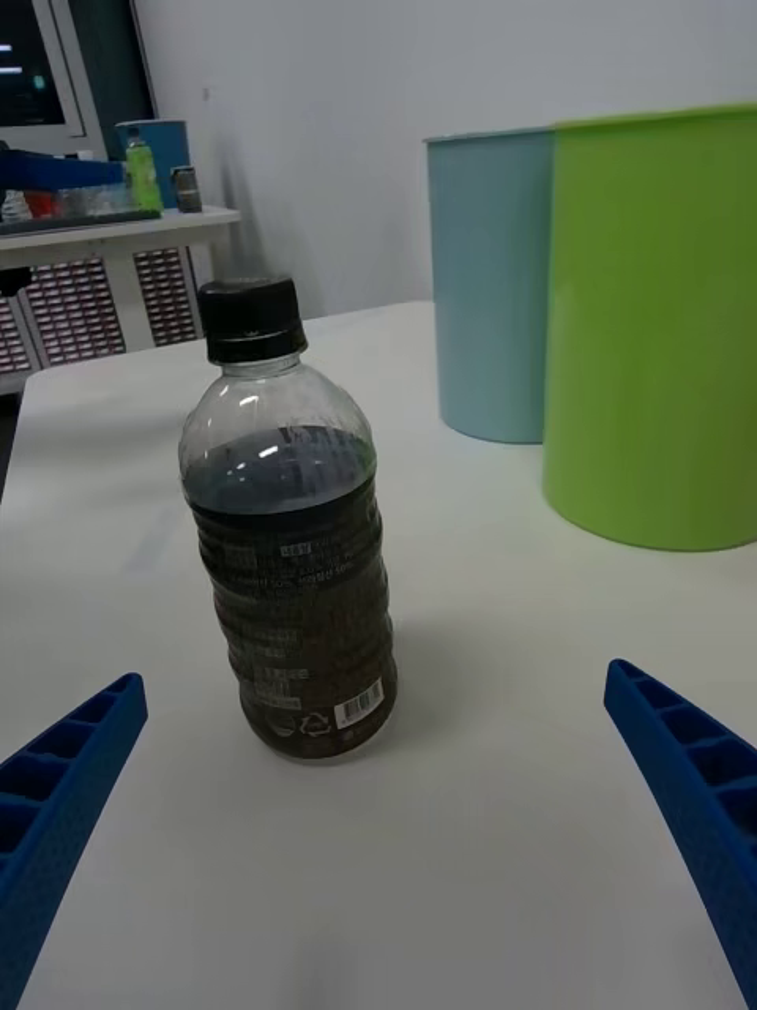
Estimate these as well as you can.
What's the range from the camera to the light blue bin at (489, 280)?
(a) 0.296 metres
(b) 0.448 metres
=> b
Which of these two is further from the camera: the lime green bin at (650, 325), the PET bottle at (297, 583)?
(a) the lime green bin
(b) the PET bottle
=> a
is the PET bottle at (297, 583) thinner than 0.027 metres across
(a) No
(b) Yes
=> a
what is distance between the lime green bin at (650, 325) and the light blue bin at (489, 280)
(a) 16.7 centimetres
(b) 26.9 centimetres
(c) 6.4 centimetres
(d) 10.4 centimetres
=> a
